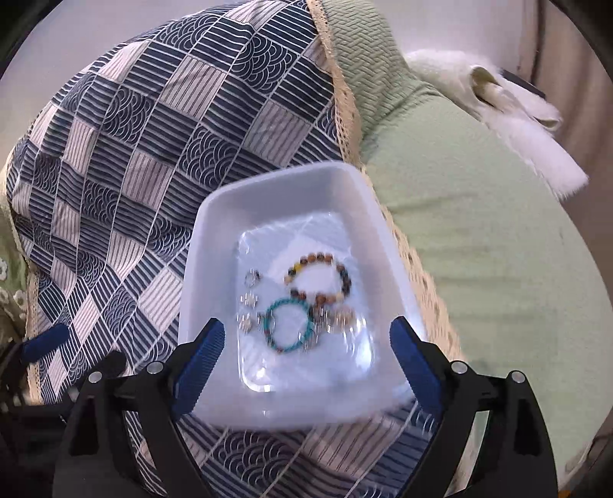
**Question:** How far is pixel <243, 249> to pixel <302, 431>? (in millimetres)
**Answer:** Around 245 millimeters.

**Question:** Ranking pixel <130, 195> and pixel <344, 340> by distance from the camera, which comes out farther?
**Answer:** Pixel <130, 195> is further away.

**Question:** which one closer to camera, pixel <302, 431> or pixel <278, 162>?
**Answer:** Looks like pixel <302, 431>.

